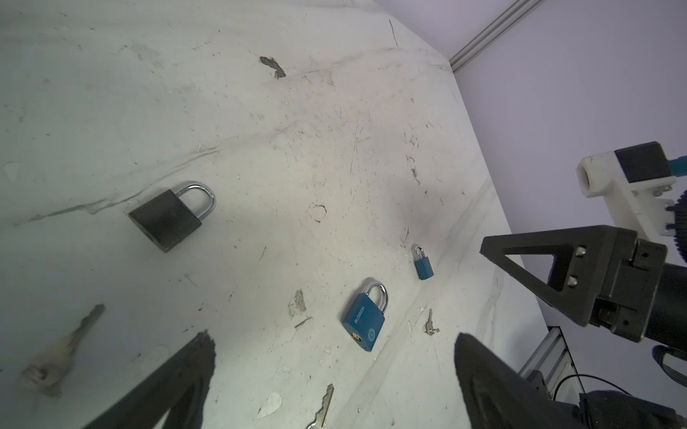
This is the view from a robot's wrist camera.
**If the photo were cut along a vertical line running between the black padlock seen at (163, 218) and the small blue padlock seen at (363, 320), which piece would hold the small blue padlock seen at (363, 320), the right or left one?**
right

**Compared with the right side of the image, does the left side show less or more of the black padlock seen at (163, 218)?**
more

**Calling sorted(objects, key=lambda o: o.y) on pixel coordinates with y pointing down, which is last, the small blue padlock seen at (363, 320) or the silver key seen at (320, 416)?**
the silver key

